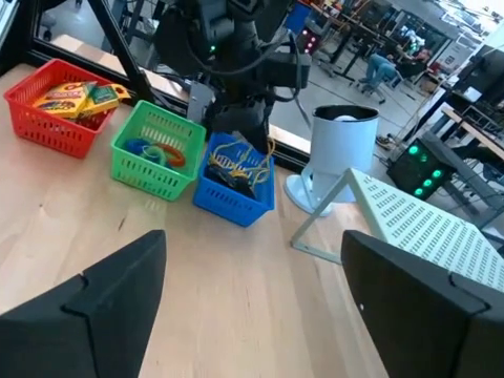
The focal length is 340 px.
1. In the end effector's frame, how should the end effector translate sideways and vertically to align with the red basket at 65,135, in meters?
0.214 metres to the left; 0.035 metres down
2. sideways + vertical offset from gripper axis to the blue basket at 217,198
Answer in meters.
0.023 metres to the left; 0.126 metres down
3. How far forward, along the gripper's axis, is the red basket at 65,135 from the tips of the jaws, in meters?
0.327 metres
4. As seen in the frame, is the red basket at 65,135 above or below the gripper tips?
above
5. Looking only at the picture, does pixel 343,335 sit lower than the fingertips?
yes
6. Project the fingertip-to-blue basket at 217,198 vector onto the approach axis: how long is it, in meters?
0.341 metres
